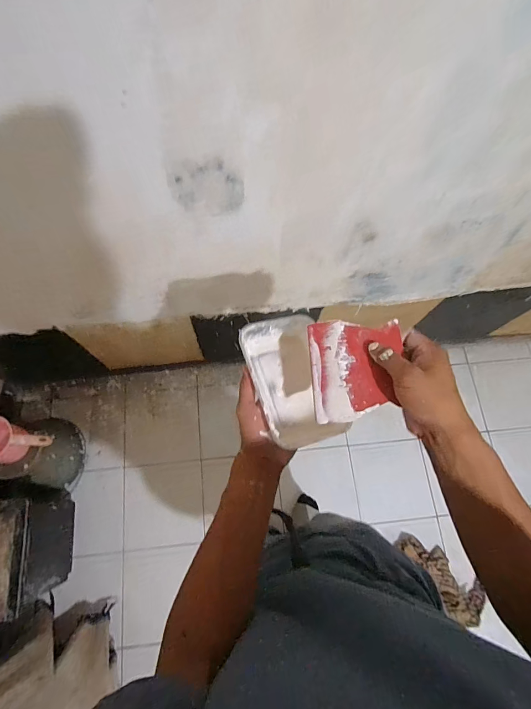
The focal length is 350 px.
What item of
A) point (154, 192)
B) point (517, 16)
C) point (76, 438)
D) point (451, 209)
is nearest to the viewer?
point (517, 16)

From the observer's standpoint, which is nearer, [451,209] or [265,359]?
[265,359]

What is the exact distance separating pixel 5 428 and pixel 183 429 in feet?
1.952

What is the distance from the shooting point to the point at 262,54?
416 millimetres

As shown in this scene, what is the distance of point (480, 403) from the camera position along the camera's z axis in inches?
59.81

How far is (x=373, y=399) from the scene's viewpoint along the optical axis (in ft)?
1.314

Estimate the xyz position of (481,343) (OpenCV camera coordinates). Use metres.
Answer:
(0.951, -0.044, 1.546)

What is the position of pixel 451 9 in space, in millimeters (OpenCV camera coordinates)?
(202, -375, 399)

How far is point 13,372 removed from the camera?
52.60 inches

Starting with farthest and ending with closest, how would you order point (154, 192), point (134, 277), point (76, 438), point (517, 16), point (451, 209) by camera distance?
point (76, 438), point (134, 277), point (451, 209), point (154, 192), point (517, 16)

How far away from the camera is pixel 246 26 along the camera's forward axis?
39.4 centimetres

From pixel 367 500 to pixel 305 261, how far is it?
0.995 meters

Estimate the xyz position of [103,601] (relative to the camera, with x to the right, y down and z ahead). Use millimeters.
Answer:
(-549, 837, 1123)

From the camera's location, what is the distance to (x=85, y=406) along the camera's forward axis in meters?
1.391

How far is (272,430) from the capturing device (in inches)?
16.66

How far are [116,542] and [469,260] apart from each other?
1453 millimetres

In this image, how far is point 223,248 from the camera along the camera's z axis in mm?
768

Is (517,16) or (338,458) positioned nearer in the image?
(517,16)

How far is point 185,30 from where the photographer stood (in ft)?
1.279

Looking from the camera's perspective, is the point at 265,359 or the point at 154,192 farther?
the point at 154,192

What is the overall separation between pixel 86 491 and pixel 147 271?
92.0 cm

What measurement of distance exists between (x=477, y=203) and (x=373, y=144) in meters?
0.323

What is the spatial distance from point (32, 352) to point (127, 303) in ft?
2.442
